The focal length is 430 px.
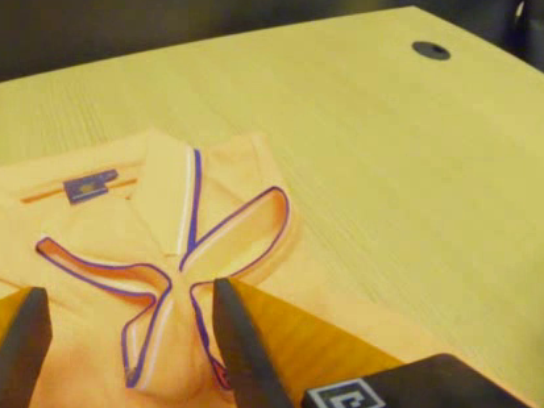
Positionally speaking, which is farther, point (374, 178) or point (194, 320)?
point (374, 178)

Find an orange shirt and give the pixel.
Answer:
(106, 238)

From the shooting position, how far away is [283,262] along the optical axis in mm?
246

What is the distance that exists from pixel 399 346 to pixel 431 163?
0.18 meters

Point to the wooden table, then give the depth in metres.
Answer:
(468, 196), 0.315 metres

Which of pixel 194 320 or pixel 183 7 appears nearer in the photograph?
pixel 194 320

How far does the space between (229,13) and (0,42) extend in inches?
11.78

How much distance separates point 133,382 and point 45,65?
1.430ft

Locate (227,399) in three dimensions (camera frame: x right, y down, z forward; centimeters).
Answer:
(-1.1, 10.3, 17.7)

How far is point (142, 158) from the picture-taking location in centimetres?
31.1

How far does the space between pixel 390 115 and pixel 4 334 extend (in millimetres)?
368

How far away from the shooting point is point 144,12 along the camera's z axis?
0.44 metres

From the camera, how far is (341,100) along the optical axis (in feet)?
1.30

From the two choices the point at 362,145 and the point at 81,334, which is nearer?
the point at 81,334

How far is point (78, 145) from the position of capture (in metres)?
0.32

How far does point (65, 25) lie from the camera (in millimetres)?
400

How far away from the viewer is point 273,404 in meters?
0.09

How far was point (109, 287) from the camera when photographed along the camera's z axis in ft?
0.69

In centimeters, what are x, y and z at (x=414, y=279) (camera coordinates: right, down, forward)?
(9.3, 5.7, 25.7)
